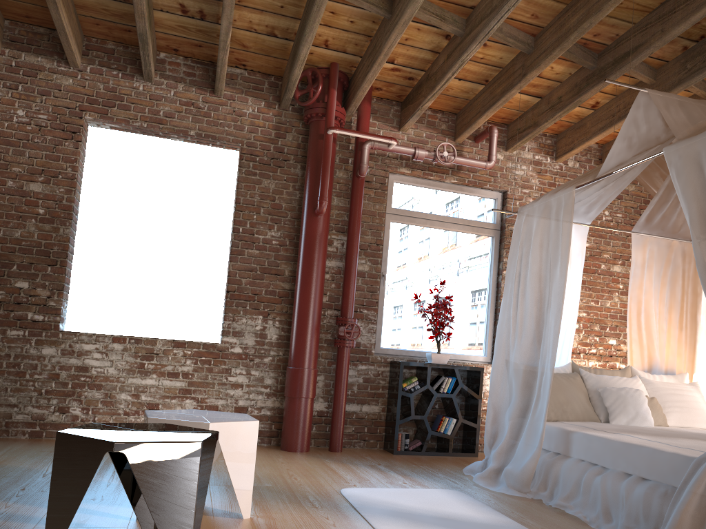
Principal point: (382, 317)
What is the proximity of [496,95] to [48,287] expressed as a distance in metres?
4.10

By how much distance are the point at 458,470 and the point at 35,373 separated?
11.5ft

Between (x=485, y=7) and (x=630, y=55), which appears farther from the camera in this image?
(x=630, y=55)

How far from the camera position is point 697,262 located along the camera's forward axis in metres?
3.07

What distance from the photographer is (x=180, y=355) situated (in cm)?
526

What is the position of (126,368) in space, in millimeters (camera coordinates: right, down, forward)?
(-2162, 437, 5124)

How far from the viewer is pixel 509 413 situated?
4.47 m

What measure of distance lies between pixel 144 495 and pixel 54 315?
3.44 metres

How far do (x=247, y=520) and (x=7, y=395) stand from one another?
2992 mm

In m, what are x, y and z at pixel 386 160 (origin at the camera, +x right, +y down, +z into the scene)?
(0.02, -1.52, 5.90)

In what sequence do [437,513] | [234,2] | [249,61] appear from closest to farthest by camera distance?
[437,513], [234,2], [249,61]

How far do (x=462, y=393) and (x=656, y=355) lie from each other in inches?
70.6

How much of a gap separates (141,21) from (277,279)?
7.46 ft

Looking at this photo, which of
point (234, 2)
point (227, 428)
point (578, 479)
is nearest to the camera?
point (227, 428)

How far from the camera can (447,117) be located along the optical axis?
613cm

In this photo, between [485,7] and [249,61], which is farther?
[249,61]

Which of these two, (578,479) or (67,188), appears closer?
(578,479)

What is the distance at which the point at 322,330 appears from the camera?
5.65m

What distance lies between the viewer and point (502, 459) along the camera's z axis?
14.4 ft

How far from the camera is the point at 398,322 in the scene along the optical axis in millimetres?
5971

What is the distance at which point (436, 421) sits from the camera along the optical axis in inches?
226

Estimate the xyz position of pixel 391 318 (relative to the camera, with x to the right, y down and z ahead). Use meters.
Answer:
(0.08, 0.01, 5.95)

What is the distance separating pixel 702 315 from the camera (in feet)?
17.4
